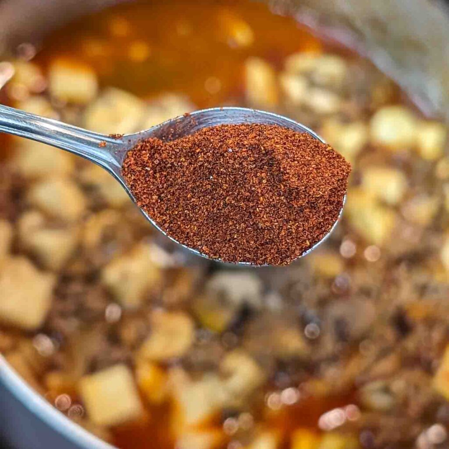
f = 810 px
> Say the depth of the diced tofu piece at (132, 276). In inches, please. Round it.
Somewhere near 9 in.
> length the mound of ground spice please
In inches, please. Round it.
close to 2 in
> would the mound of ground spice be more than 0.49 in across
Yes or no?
Yes.
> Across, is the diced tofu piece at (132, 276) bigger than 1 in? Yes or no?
No.
